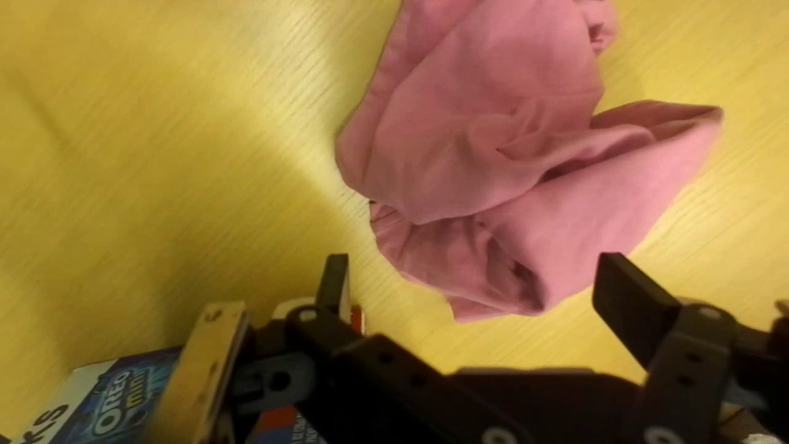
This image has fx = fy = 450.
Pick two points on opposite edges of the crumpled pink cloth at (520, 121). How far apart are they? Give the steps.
Actual span ≈ 21.1 cm
Edge pixels: (387, 259), (615, 24)
Span in pixels = √((615 − 387)² + (259 − 24)²) = 327 px
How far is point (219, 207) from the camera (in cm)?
32.0
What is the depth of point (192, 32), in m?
0.279
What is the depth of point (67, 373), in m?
0.361
